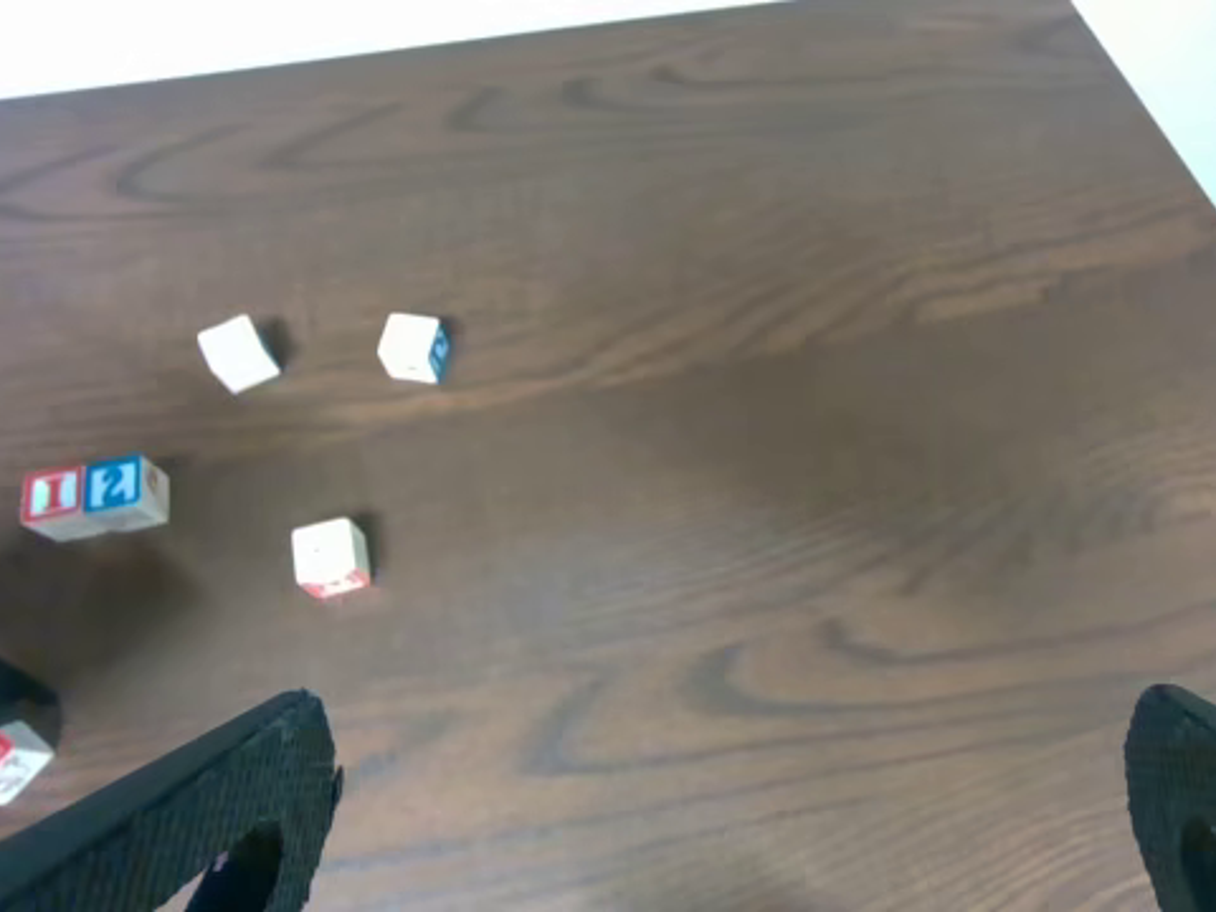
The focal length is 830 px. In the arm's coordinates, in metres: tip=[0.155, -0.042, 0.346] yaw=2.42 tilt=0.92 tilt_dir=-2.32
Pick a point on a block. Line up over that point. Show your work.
Block: pixel (328, 543)
Where the gripper would land: (687, 856)
Offset right in the image ≈ -0.199 m
Offset up in the image ≈ 0.147 m
Image right, in the arm's axes = (cos(yaw), sin(yaw)) = (cos(2.42), sin(2.42)) = (-0.751, 0.661)
Image up, in the arm's axes = (-sin(yaw), cos(yaw)) = (-0.661, -0.751)
Move = offset right × image right + offset up × image up = -0.199 × (-0.751, 0.661) + 0.147 × (-0.661, -0.751) = (0.052, -0.242) m
Target = tip + move = (0.155, -0.042) + (0.052, -0.242) = (0.207, -0.284) m
Distance to move = √(0.052² + (-0.242)²) = 0.248 m
Already lined up (within 0.02 m)? 0.248 ≥ 0.02, so no
